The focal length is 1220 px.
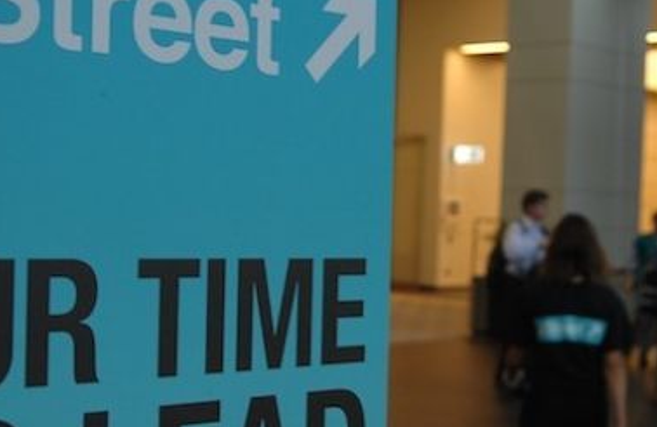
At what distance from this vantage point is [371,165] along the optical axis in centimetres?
149

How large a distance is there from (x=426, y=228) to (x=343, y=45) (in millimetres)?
20493

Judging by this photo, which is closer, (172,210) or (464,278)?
(172,210)

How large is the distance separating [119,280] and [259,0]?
1.16ft

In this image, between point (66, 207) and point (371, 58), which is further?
point (371, 58)

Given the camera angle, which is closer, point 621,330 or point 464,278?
point 621,330

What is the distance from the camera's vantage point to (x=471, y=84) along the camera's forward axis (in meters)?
21.7

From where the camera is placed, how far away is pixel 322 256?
1.43 m

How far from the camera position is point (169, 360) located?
1298 millimetres

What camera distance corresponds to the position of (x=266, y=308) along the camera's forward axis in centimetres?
137

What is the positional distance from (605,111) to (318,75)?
1244 cm

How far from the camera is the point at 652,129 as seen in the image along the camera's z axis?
22604 mm

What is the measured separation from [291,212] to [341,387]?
8.9 inches

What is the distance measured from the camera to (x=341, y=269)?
145 cm

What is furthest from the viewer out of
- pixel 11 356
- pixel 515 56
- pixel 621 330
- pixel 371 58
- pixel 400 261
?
pixel 400 261

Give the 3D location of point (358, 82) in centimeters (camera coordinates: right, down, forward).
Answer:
(4, -16, 147)

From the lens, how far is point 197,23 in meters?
1.32

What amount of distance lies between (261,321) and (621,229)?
12.7 m

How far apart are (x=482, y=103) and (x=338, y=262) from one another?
68.3ft

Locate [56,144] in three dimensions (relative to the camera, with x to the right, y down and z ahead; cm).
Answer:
(-27, -7, 123)

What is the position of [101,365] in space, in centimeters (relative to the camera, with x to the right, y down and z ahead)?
(-23, 15, 125)

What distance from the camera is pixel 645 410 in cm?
968

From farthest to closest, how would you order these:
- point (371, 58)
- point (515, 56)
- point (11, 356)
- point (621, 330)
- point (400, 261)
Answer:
point (400, 261) > point (515, 56) > point (621, 330) > point (371, 58) > point (11, 356)
